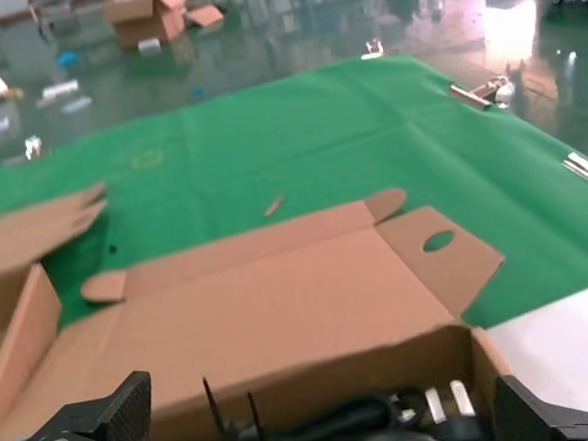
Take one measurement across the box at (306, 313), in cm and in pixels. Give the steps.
True span: about 31.0 cm
Edges: (1, 356), (479, 290)
Apparent span = sqrt((479 - 1)^2 + (356 - 290)^2) = 483 px
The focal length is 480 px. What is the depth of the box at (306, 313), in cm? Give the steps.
Depth = focal length * true span / apparent span = 480 * 31.0 / 483 = 30.8 cm
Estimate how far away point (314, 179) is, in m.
0.53
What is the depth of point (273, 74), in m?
3.14
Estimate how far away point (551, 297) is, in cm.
33.6
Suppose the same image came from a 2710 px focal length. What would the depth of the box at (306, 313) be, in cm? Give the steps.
Depth = focal length * true span / apparent span = 2710 * 31.0 / 483 = 173.9 cm
